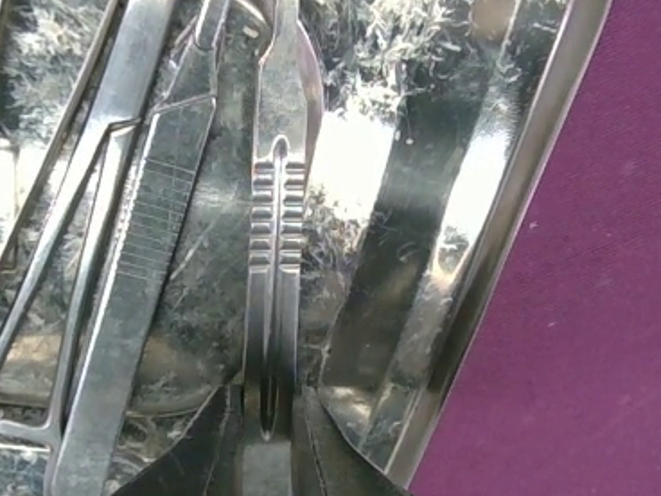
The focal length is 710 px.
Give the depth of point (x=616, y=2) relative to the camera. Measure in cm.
12.6cm
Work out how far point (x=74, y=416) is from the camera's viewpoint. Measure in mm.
144mm
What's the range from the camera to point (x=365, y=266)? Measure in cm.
14.0cm
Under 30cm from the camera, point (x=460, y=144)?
yes
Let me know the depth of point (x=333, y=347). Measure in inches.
5.8in
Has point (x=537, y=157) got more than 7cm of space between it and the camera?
yes
